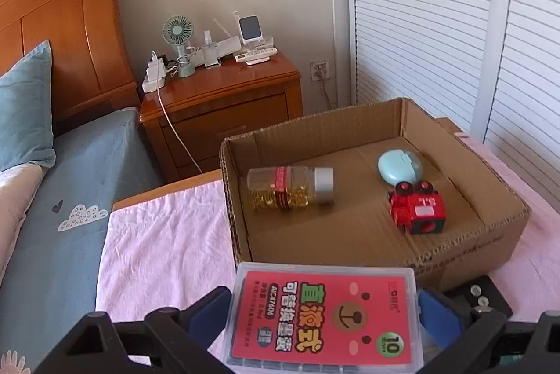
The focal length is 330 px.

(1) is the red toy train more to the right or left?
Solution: right
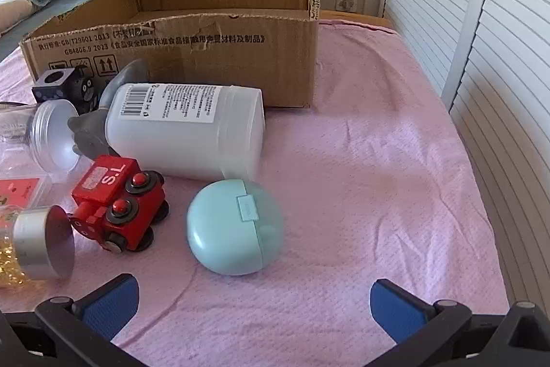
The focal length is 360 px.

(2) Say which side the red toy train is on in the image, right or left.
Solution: left
